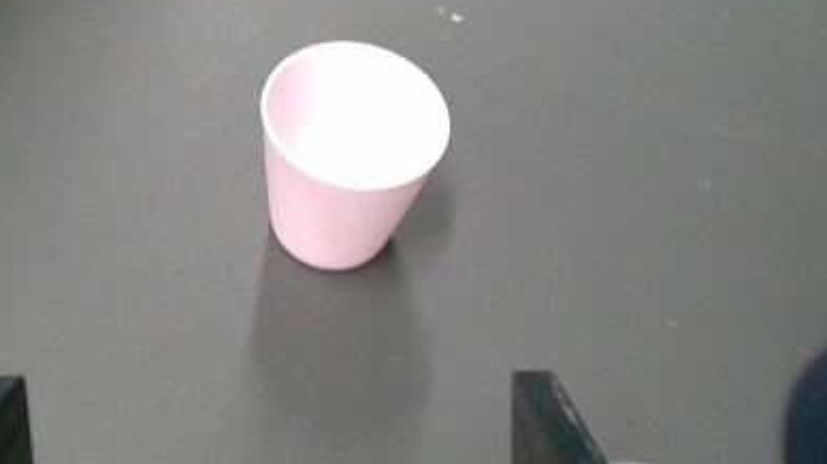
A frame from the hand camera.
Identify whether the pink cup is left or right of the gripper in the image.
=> right
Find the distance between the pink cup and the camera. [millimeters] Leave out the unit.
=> 369
